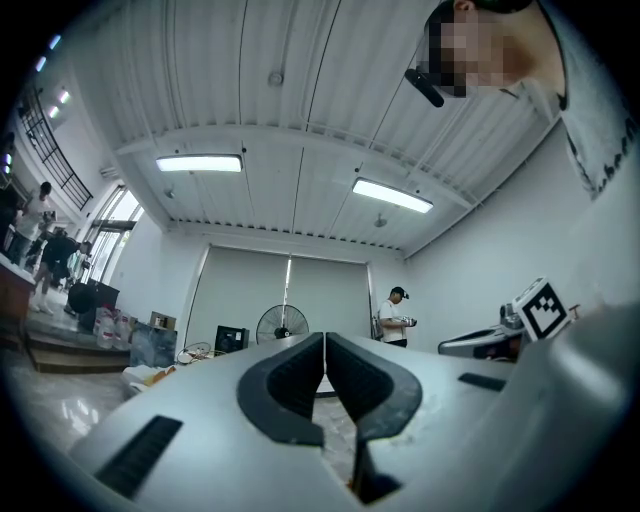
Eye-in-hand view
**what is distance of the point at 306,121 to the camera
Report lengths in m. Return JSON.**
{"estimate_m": 1.20}

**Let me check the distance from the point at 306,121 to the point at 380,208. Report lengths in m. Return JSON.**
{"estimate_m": 1.65}

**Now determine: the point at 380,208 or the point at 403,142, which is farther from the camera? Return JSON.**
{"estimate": "point at 380,208"}

